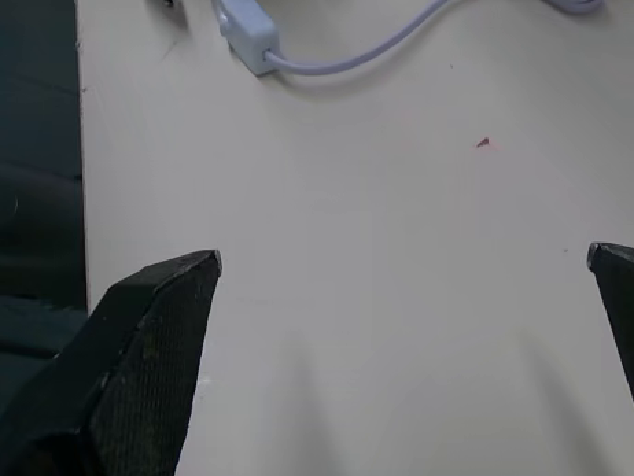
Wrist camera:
- Can you tell how far pixel [194, 355] is from the camera? Answer in a sentence.
- Pixel [194, 355] sits 91mm from the camera.
- Can you tell how far pixel [463, 137] is from the camera? Answer in a sentence.
- Pixel [463, 137] sits 235mm from the camera.
- Can you tell how far pixel [287, 80] is from the camera? Answer in a sentence.
- Pixel [287, 80] sits 251mm from the camera.
- Can you tell how far pixel [611, 291] is from the camera? Answer in a sentence.
- Pixel [611, 291] sits 94mm from the camera.
- Can you tell how far pixel [297, 283] is from the camera? Answer in a sentence.
- Pixel [297, 283] sits 203mm from the camera.
- Can you tell how far pixel [502, 335] is from the camera? Answer in a sentence.
- Pixel [502, 335] sits 191mm from the camera.
- For this image, determine the depth of pixel [157, 40]. Answer in a sentence.
- The estimated depth of pixel [157, 40] from the camera is 266mm.
- Now find how far pixel [287, 80] is from pixel [157, 40]. Answer in a sentence.
- The segment joining pixel [157, 40] and pixel [287, 80] has a length of 70mm.
